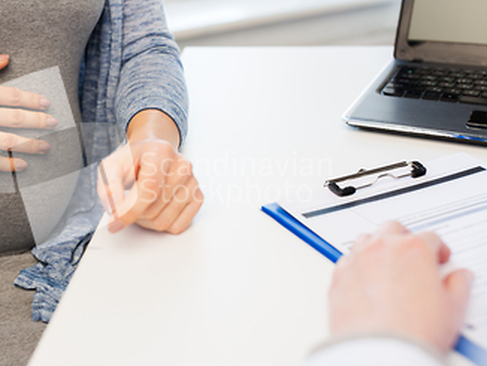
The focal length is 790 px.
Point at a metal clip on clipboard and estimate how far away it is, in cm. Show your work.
Position in the image: (374, 177)
Edges: (324, 185), (423, 166)
Size in pixels = sqrt((423 - 324)^2 + (185 - 166)^2) = 101 px
Actual size ≈ 10.5 cm
Distance from the camera = focal length * actual size / size in pixels = 790 * 10.5 / 101 = 82.1 cm
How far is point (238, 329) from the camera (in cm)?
65.7
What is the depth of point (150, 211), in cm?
76.7
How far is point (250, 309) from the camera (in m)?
0.675
